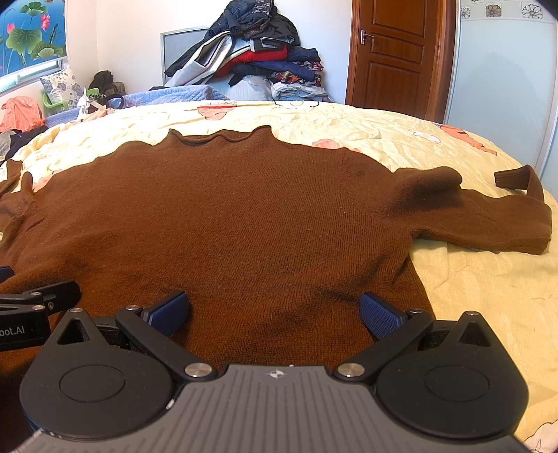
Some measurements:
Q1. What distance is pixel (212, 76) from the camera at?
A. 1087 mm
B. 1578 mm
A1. B. 1578 mm

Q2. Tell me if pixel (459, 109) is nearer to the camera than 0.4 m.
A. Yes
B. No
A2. B. No

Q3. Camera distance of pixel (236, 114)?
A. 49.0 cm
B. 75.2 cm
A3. A. 49.0 cm

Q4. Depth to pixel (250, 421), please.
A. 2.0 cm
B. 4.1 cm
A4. B. 4.1 cm

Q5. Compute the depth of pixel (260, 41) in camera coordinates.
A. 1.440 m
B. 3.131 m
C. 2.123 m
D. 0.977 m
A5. A. 1.440 m

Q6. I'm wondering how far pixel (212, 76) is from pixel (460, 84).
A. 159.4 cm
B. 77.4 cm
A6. A. 159.4 cm

